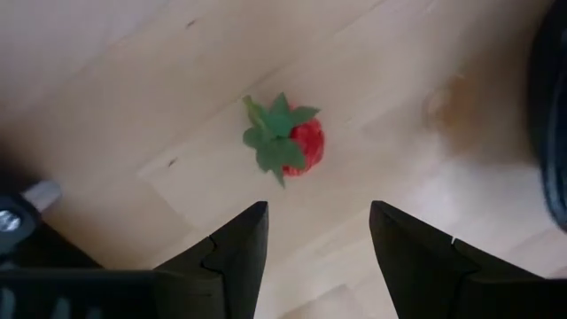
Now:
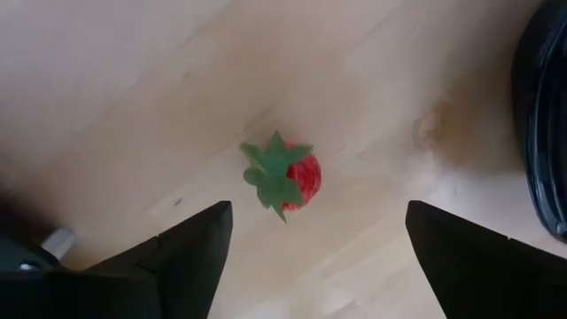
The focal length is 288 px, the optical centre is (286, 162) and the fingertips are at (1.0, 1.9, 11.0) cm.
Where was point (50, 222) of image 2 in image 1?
[34, 177]
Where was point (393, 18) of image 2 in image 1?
out of view
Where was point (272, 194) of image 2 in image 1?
[272, 158]
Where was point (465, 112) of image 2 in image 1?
[477, 93]
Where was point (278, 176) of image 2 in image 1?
[280, 137]
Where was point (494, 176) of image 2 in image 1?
[498, 165]
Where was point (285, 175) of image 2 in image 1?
[288, 135]
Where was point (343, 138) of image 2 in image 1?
[350, 107]
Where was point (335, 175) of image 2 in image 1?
[338, 146]
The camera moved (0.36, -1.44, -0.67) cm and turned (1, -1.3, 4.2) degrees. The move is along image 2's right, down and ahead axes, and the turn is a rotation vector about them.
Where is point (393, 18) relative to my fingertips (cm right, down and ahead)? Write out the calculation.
Match in image 1: out of view, so can't triangulate
Depth ≈ 13.0 cm
Right of the camera = (x − centre x) × depth ÷ focal length = (393 − 286) × 13.0 ÷ 288 = 4.8 cm
Down from the camera = (y − centre y) × depth ÷ focal length = (18 − 162) × 13.0 ÷ 288 = -6.5 cm
Offset = (right, down, depth) − fingertips = (4.8, -6.5, 13.0) − (1.0, 1.9, 11.0) = (3.8, -8.4, 2.0) cm
Would the fingertips close on that exact spot? no
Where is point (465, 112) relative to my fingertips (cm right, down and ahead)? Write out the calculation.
Match in image 1: (477, 93)
Lens distortion: small
Without the rotation = (477, 93) rotated by (-1, 1.3, -4.2) degrees = (480, 83)
Parallax in y = 83 − 112 = -29 px
Pixels from centre = 83 − 162 = -79 px
Depth = (focal length × move down − pixels from centre × move ahead) ÷ parallax = (288 × (-1.44) − (-79) × (-0.67)) ÷ (-29) = (-414.72 − 52.93) ÷ (-29) = -467.65 ÷ (-29) = 16.1 cm
Right of the camera ≈ 10.2 cm
Down from the camera ≈ -2.8 cm
Offset = (right, down, depth) − fingertips = (10.2, -2.8, 16.1) − (1.0, 1.9, 11.0) = (9.2, -4.7, 5.1) cm
Would the fingertips close on that exact spot? no
